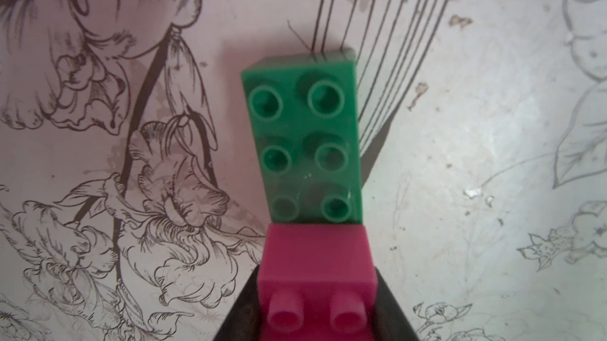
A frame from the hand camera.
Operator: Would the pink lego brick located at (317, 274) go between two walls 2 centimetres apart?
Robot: No.
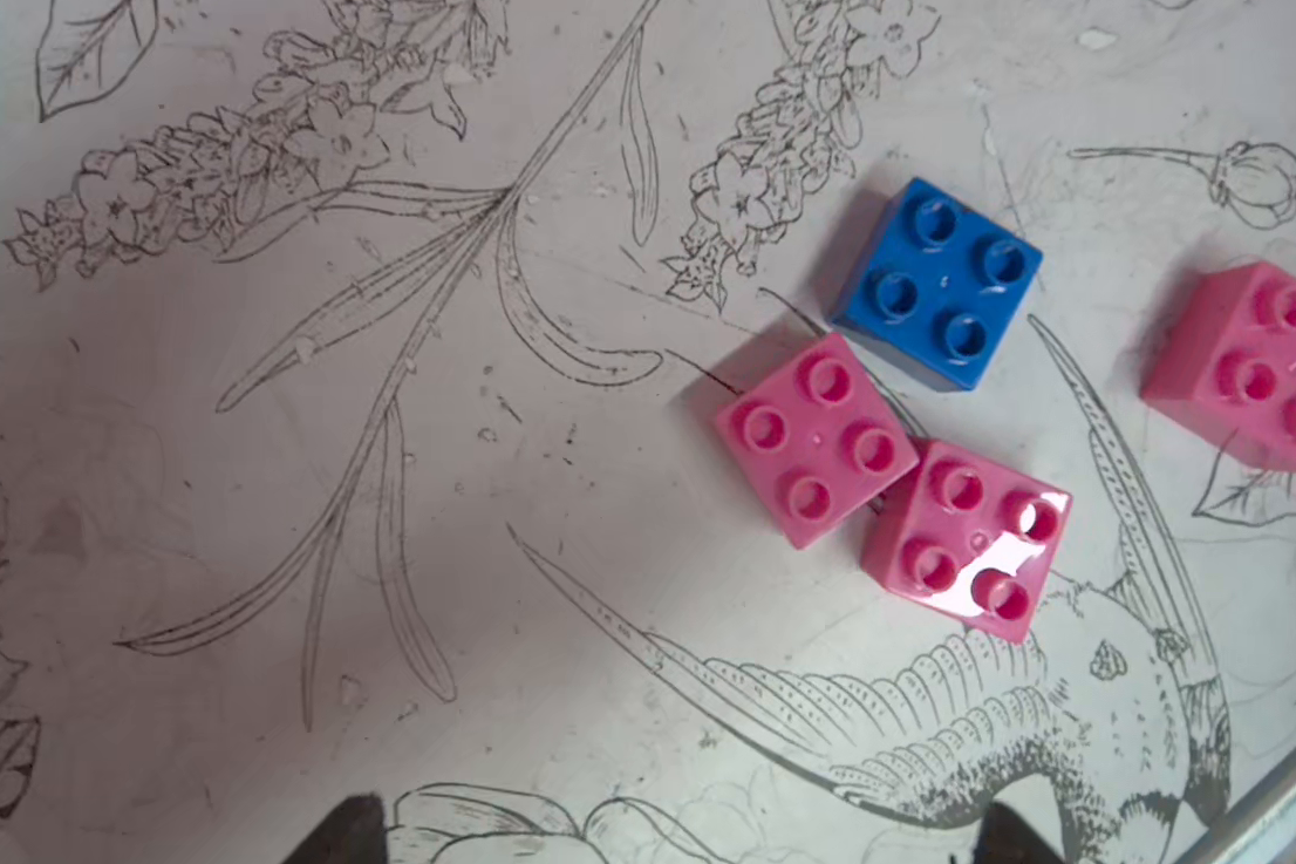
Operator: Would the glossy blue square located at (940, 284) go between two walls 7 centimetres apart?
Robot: Yes.
